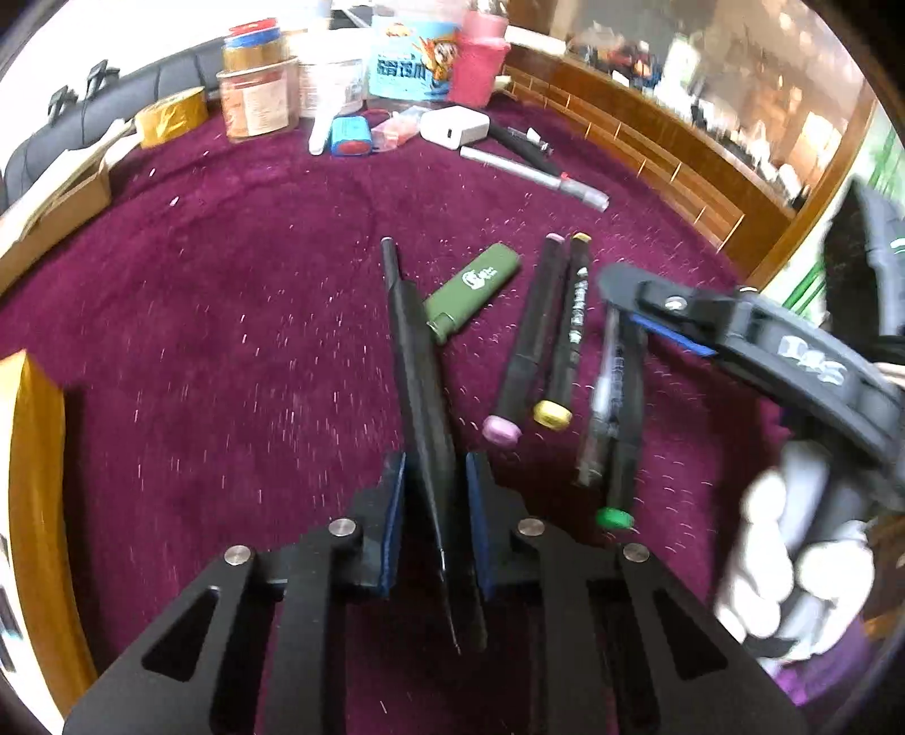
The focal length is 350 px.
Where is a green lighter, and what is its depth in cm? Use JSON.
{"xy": [473, 292], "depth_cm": 17.0}
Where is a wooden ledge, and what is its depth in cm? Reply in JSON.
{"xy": [651, 147], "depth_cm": 62.7}
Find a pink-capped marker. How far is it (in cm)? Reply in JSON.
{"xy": [526, 345], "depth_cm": 15.4}
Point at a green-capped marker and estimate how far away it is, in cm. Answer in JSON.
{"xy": [623, 430], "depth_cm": 14.4}
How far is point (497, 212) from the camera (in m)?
0.236
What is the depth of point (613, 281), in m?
0.131
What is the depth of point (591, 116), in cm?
71.9
